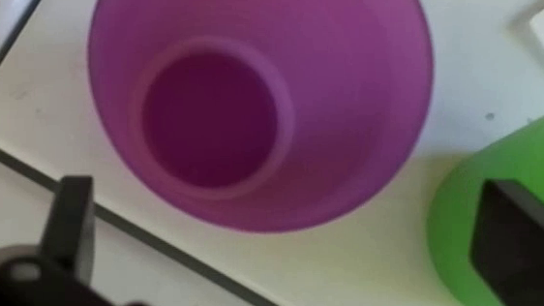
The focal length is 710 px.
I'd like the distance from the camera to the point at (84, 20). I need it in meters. about 0.233 meters
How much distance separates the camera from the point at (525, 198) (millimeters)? about 155 millimeters
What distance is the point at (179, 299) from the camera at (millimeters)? about 222 millimeters
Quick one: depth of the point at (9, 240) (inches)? about 8.3 inches
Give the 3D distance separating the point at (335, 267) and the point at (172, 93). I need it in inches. about 3.0 inches
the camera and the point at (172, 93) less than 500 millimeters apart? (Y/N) Y
